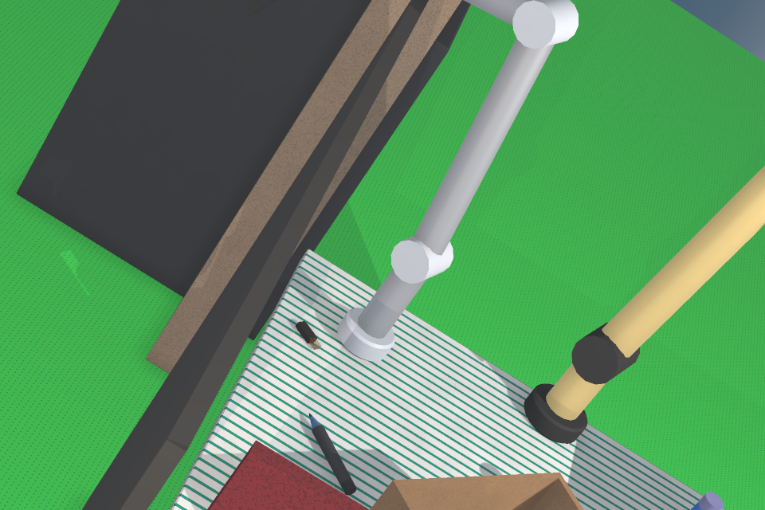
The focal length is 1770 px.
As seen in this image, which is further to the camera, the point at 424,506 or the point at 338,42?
the point at 338,42

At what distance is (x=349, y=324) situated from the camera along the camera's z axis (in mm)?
2625

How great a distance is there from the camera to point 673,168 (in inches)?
215.94

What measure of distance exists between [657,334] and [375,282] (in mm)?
915

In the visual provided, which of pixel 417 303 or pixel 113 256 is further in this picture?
pixel 417 303

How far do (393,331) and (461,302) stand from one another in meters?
1.61

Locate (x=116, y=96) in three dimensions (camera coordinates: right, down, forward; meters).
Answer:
(-0.528, -0.314, 3.511)

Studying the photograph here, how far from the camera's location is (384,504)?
218.7 cm

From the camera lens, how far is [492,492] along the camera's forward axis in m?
2.31

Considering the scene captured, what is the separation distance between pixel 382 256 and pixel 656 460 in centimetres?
81.2

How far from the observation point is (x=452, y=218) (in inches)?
98.92

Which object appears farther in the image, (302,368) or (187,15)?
(187,15)

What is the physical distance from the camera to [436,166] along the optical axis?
4.70 m

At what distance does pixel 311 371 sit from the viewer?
254.9 cm

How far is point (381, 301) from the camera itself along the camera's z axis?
2599mm

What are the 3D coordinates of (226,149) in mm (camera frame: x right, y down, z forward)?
(-310, -210, 3515)

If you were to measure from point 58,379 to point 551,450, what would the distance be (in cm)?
106.3
